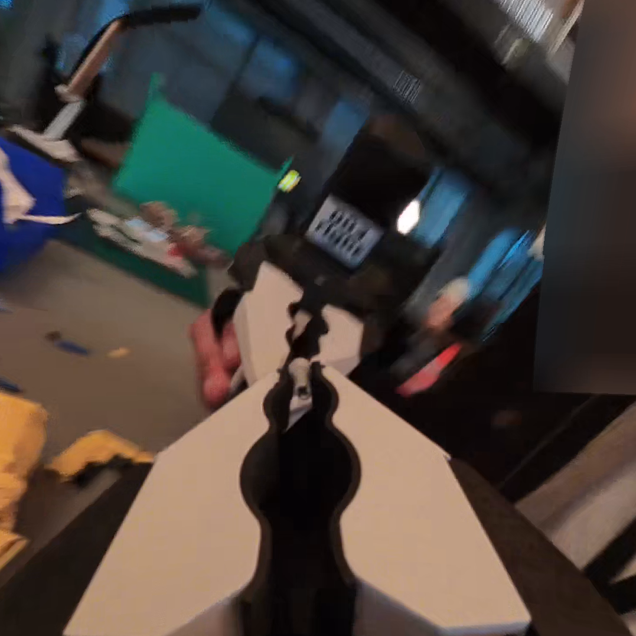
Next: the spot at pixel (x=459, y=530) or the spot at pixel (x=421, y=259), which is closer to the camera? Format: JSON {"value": "spot at pixel (x=459, y=530)"}
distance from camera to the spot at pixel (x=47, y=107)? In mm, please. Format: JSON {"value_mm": 2968}
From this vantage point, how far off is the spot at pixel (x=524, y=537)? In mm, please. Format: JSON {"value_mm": 73}
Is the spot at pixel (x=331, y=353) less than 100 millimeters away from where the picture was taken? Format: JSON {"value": false}
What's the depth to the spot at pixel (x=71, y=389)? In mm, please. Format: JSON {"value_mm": 364}
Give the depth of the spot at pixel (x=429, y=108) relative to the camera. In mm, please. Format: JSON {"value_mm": 5587}
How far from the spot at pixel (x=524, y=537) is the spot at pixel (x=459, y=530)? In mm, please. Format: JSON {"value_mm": 11}
